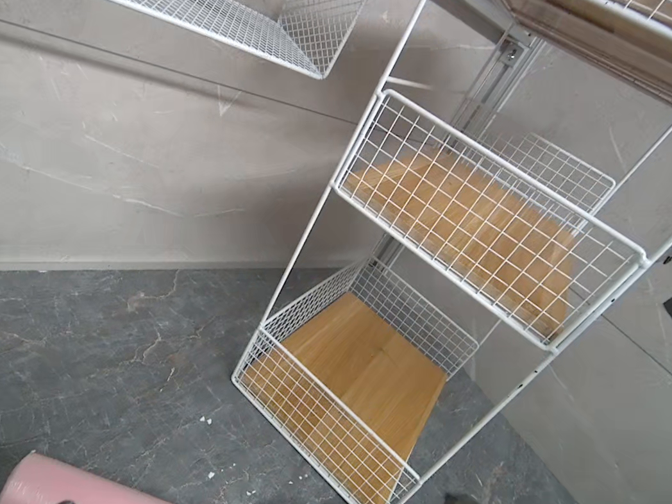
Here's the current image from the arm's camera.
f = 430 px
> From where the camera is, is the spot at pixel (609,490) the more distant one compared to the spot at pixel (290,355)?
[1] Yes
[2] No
1
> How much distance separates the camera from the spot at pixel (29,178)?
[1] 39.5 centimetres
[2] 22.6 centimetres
1
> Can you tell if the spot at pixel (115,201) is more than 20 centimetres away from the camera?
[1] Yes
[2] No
1
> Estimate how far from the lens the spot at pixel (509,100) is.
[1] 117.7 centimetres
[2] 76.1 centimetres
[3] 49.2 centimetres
2
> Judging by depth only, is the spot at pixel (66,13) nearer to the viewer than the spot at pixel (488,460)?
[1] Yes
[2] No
1
